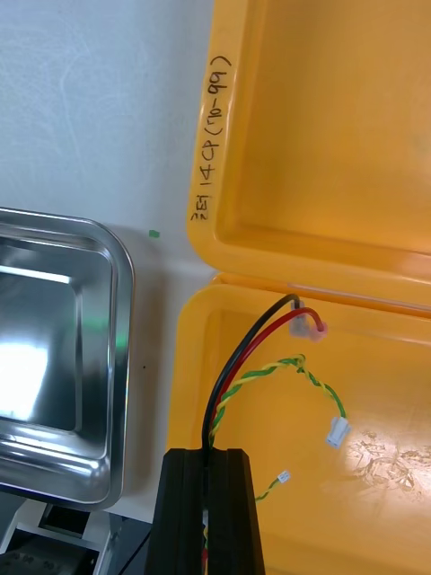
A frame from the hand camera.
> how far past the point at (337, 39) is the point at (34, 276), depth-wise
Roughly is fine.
I'd say 78 mm.
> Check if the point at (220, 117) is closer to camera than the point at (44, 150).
Yep.
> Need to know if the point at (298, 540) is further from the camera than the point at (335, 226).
Yep.
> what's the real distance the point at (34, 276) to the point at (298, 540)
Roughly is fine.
Looks like 328 mm.
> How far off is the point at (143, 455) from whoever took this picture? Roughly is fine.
Approximately 324 mm.
